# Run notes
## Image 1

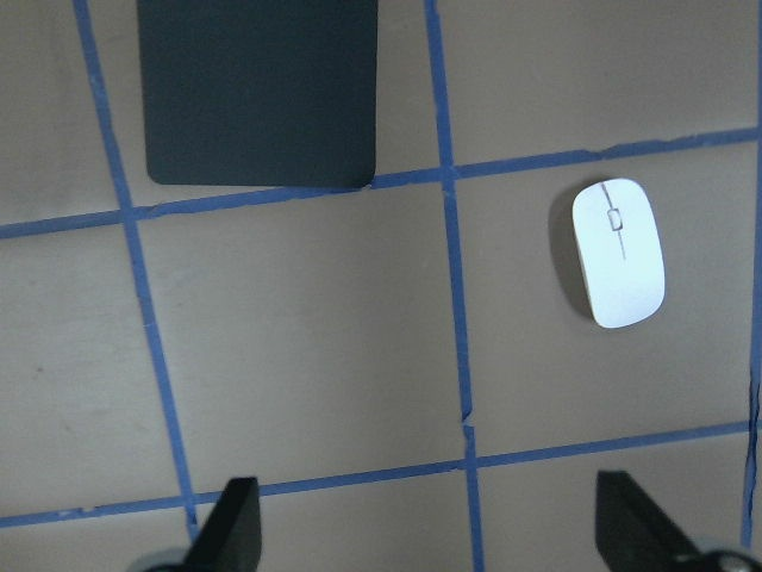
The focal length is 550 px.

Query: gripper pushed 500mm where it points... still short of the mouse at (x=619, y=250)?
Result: no
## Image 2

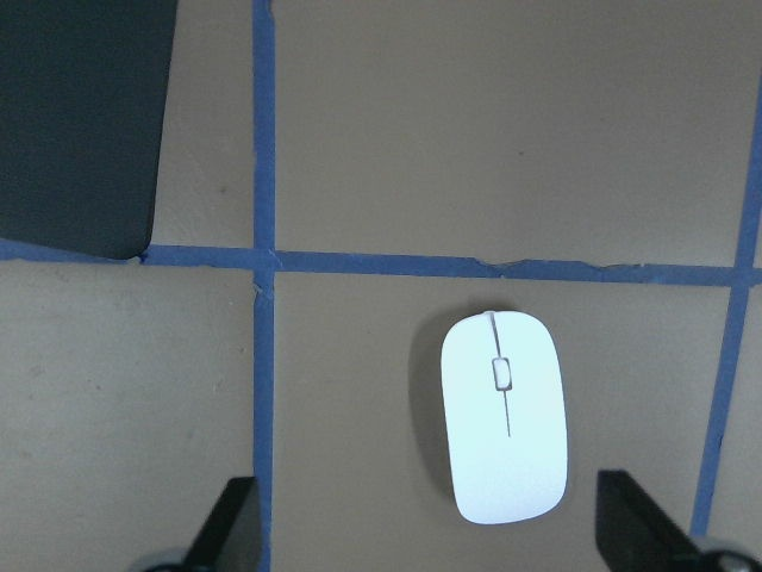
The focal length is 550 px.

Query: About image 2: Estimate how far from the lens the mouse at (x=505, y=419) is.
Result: 260mm
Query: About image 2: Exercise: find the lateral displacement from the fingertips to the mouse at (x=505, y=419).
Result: right: 45mm
